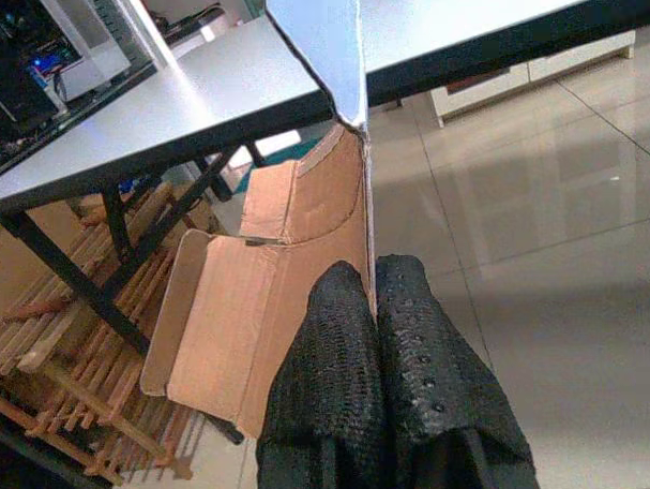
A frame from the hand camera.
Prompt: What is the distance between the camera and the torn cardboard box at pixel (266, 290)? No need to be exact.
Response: Looks like 0.21 m.

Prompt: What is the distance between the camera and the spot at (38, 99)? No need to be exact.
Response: Looks like 1.16 m.

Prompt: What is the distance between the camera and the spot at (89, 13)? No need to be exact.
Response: Looks like 1.44 m.

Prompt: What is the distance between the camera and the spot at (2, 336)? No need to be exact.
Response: Looks like 0.83 m.

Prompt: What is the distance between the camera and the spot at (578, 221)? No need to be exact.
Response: Looks like 1.02 m.

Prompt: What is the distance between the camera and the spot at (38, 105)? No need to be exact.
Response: Looks like 1.15 m.

